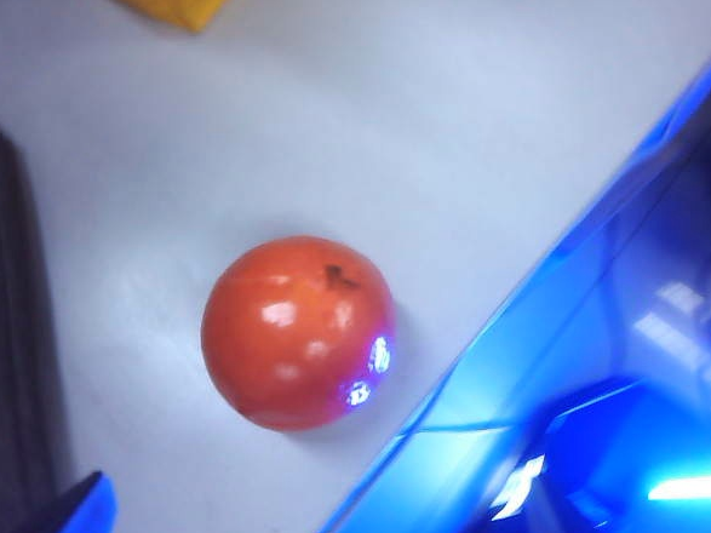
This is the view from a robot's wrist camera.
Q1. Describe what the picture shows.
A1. A shiny orange-red ball-like object with a dark mark sits on a pale surface, with a glossy blue object on the right, a dark object on the left edge and a bit of yellow at the top.

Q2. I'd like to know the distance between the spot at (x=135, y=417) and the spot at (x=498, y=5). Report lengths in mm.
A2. 298

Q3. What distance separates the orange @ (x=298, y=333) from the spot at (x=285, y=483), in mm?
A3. 91

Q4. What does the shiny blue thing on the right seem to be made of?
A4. Glossy plastic or coated metal

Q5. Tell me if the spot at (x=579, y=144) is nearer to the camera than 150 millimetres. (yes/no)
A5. no

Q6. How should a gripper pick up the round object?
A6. Close gently around its widest part from both sides, since its smooth, round shape could slip or roll.

